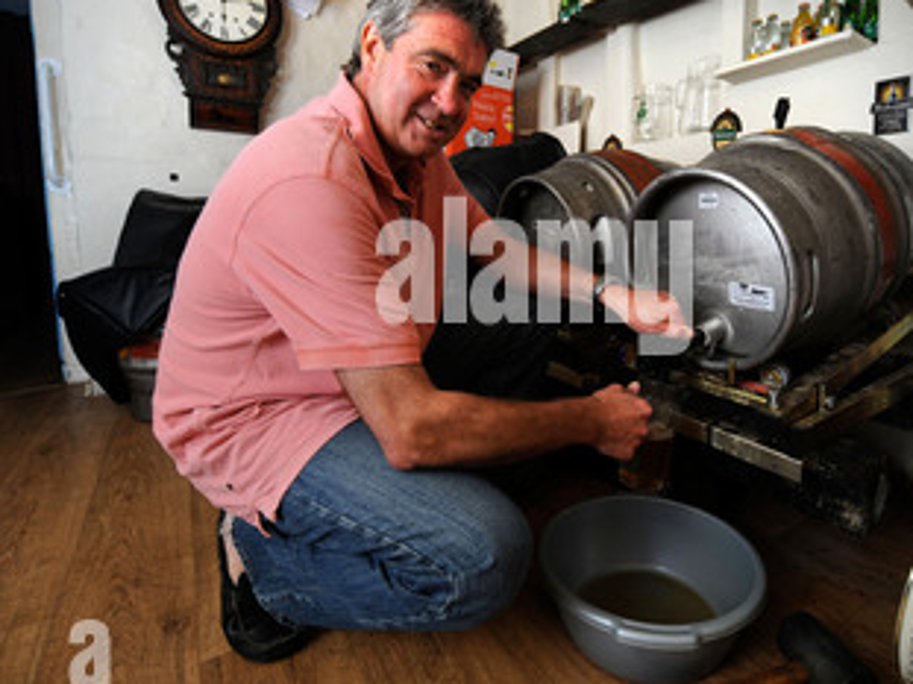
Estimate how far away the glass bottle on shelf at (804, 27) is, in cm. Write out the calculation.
Endpoints: (802, 2), (802, 44)
True span ≈ 14.7 cm
Apparent span = 44 − 2 = 42 px
Focal length ≈ 580 px
Distance from the camera = focal length × true span / apparent span = 580 × 14.7 / 42 = 203.0 cm
